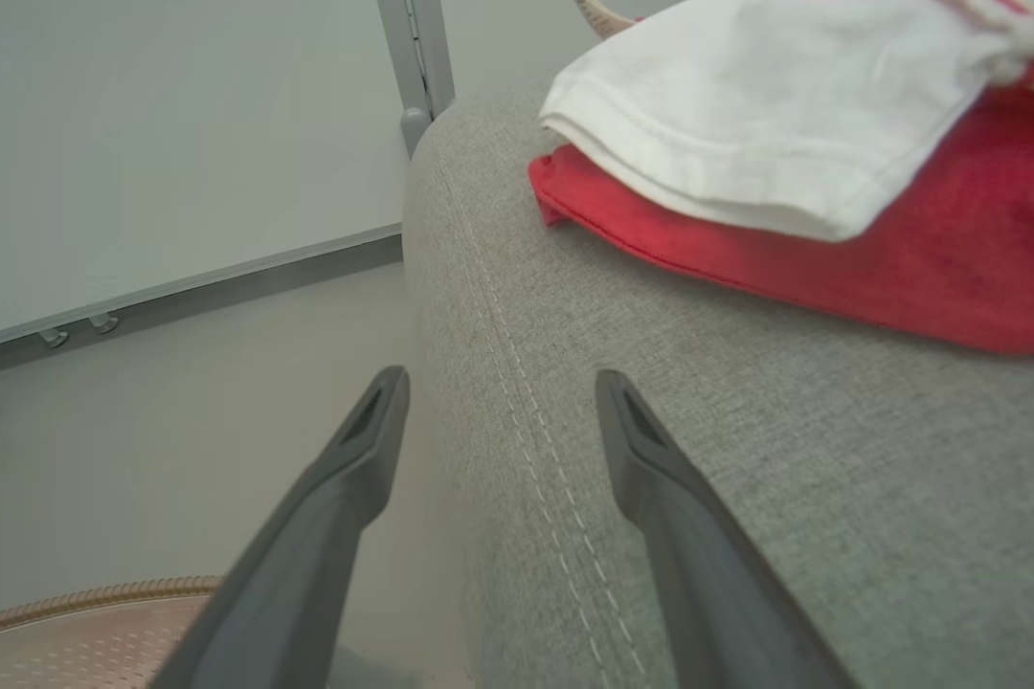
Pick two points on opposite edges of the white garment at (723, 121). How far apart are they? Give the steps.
Real size ≈ 10.7 cm
Edge pixels: (540, 121), (957, 121)
Apparent size = 957 − 540 = 417 px
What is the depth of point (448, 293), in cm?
21.4
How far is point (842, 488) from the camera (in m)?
0.09
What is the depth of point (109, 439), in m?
0.62
